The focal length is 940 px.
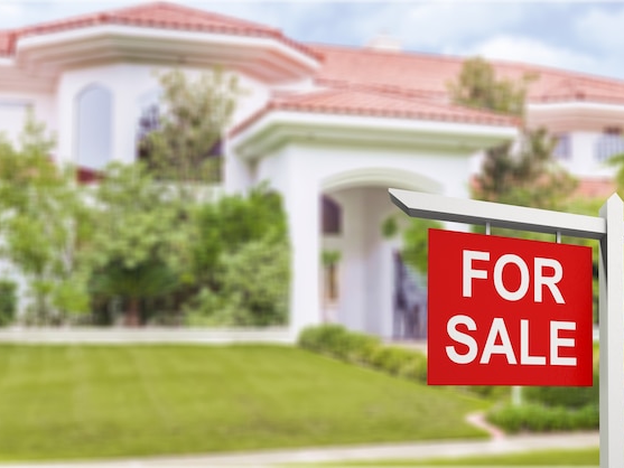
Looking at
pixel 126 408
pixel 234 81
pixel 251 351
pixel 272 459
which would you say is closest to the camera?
pixel 272 459

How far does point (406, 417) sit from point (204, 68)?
374 inches

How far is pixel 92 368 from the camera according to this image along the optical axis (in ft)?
41.2

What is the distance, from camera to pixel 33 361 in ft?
43.1

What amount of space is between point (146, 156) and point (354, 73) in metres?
6.50

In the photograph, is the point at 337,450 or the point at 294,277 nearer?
the point at 337,450

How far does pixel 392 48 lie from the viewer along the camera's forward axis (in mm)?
24684

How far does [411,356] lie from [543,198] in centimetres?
702

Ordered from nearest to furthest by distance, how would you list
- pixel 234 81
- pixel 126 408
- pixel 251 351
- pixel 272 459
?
pixel 272 459 < pixel 126 408 < pixel 251 351 < pixel 234 81

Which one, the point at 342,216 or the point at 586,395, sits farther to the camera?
the point at 342,216

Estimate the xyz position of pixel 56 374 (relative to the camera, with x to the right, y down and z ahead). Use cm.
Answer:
(-333, 183, 1219)

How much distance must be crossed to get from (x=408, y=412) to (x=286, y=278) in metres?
5.26

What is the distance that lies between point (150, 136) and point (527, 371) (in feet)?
49.0

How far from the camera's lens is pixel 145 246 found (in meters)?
15.4

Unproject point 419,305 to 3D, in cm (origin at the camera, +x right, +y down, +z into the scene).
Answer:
(213, 141, 1854)

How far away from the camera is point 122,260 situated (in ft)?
50.7

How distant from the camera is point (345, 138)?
15902mm

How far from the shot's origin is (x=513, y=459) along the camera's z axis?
8.89 m

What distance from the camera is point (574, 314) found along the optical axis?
9.34 ft

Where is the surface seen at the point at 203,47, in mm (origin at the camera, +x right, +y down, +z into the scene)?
(-2036, -3495, 17552)

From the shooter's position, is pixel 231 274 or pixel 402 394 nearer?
pixel 402 394

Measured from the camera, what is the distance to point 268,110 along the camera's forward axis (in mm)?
15114

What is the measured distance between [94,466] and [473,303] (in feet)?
21.6
